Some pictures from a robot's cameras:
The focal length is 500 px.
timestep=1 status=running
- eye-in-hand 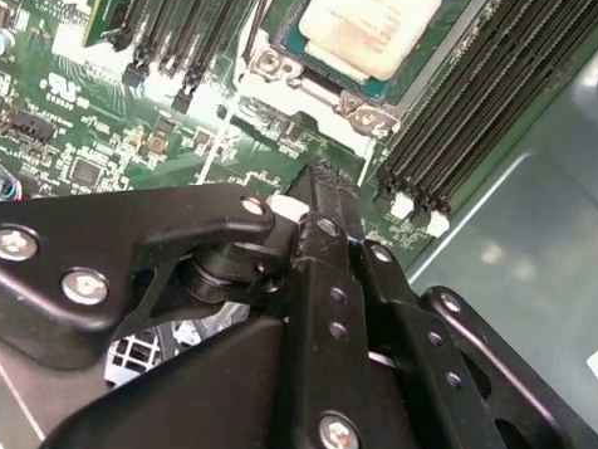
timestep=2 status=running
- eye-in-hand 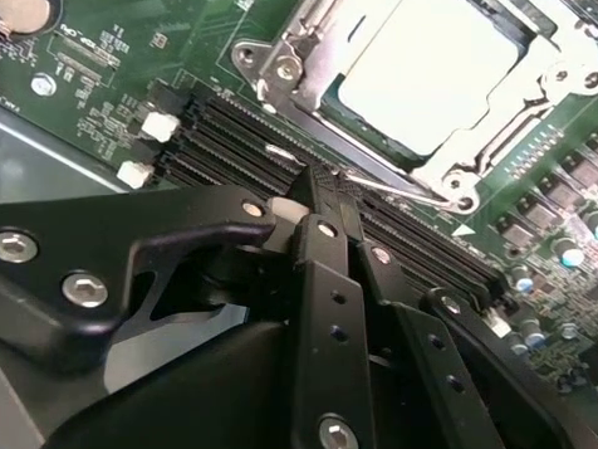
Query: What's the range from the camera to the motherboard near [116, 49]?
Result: about 15.7 cm
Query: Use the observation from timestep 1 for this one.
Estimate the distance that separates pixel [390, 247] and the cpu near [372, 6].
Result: about 11.7 cm
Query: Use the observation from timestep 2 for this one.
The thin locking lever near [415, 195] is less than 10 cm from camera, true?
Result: no
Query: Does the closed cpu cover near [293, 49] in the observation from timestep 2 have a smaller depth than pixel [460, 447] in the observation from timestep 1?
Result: no
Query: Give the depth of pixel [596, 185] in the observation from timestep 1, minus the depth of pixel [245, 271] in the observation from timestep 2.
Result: 7.0 cm
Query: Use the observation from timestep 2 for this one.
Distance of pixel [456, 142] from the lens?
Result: about 16.4 cm
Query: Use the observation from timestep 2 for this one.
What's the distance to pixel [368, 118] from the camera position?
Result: about 15.9 cm
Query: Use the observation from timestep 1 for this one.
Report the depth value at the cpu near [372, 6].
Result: about 18.3 cm
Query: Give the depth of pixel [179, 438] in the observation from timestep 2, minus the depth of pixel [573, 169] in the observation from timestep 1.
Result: -13.1 cm
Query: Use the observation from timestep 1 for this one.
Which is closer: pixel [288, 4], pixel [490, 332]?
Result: pixel [490, 332]
